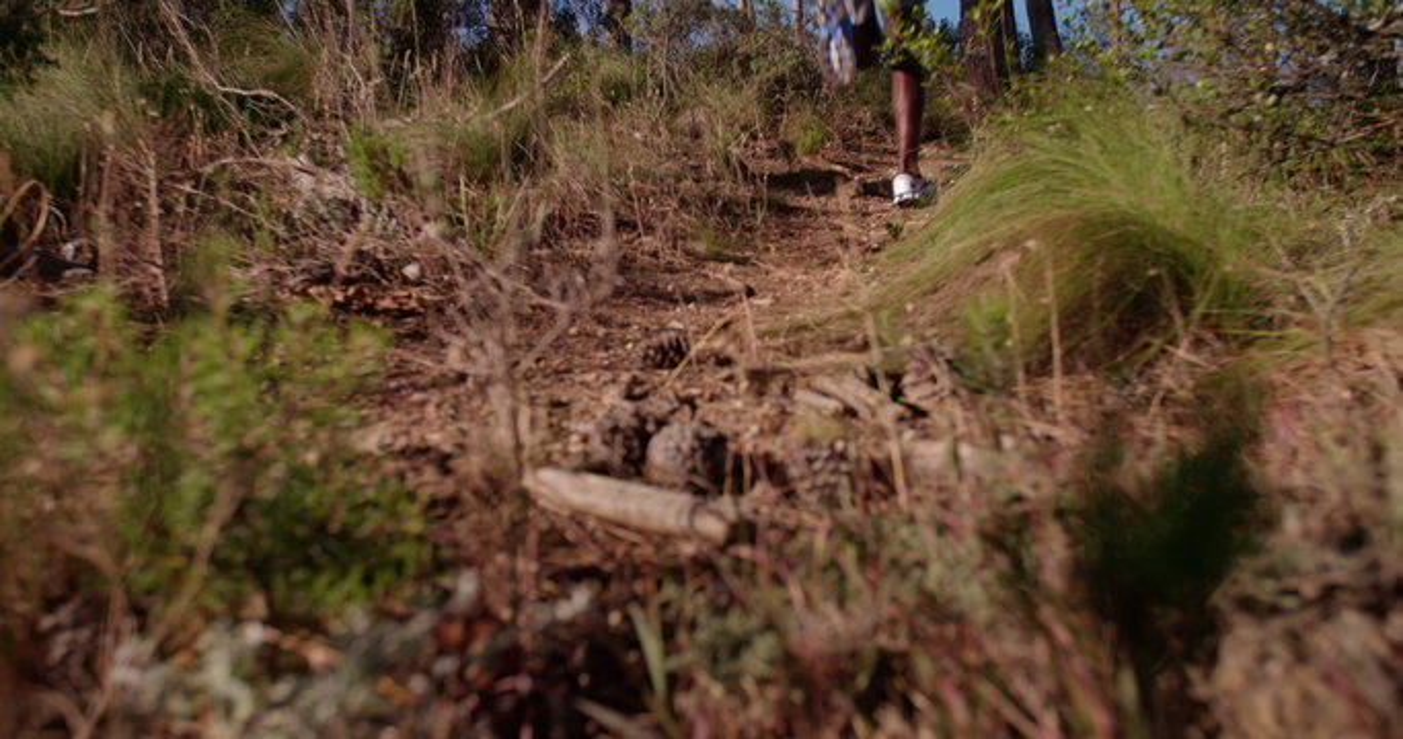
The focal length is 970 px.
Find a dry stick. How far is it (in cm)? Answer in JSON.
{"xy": [633, 503], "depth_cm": 104.3}
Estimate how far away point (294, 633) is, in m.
0.84
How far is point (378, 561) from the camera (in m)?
0.89
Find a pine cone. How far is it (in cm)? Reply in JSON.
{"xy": [625, 434], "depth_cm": 118.9}
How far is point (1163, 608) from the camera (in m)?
0.82
